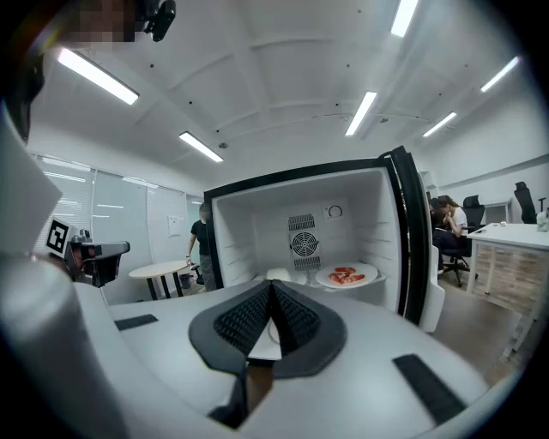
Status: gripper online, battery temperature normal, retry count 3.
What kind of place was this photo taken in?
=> A bright indoor office or lab
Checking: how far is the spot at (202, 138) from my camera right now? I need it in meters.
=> 2.80 meters
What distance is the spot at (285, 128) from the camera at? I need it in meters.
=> 3.02 meters
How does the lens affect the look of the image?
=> The wide-angle lens bends straight lines and leaves dark corners around the picture.
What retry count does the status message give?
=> The retry count is 3.
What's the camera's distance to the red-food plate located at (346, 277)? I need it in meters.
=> 0.29 meters
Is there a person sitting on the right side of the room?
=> Yes, someone with long hair is sitting on the right side.
